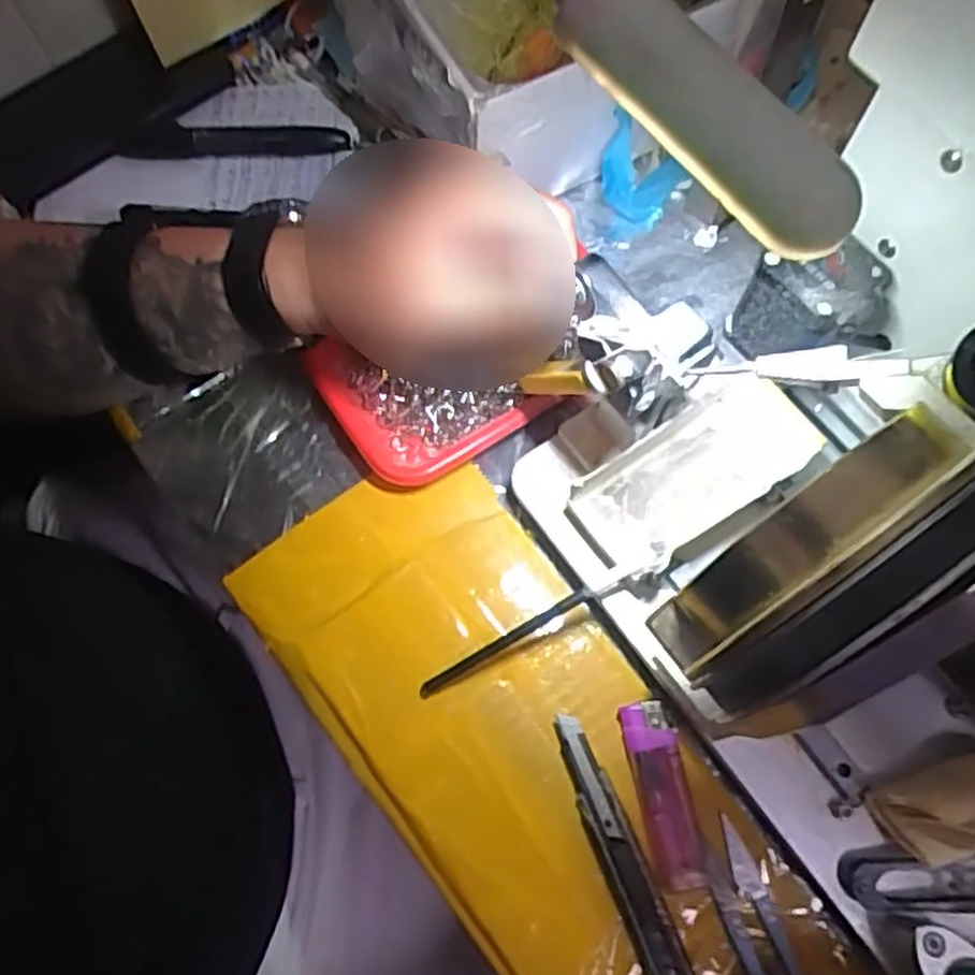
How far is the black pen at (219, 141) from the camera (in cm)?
48.4
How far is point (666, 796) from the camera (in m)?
0.35
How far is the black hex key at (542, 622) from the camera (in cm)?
37.0
